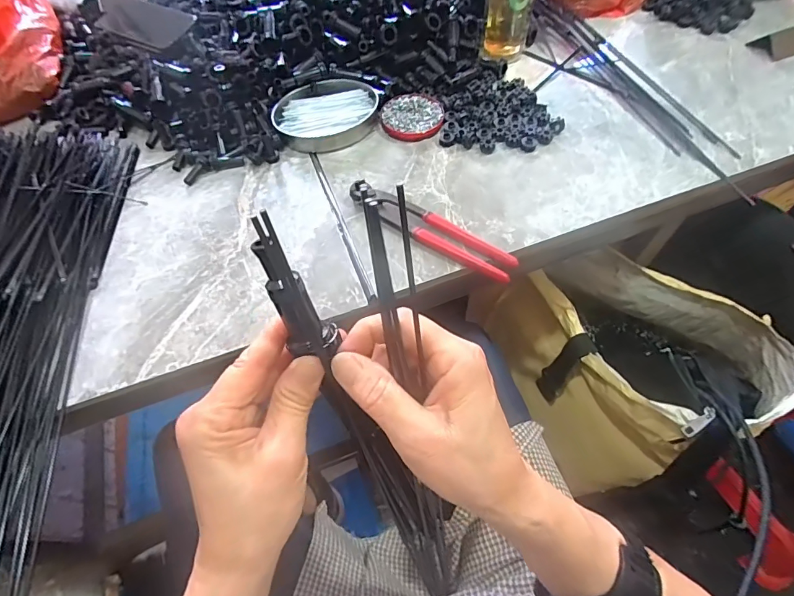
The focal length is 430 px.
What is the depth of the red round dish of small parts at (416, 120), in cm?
56.2
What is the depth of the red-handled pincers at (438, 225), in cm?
45.5
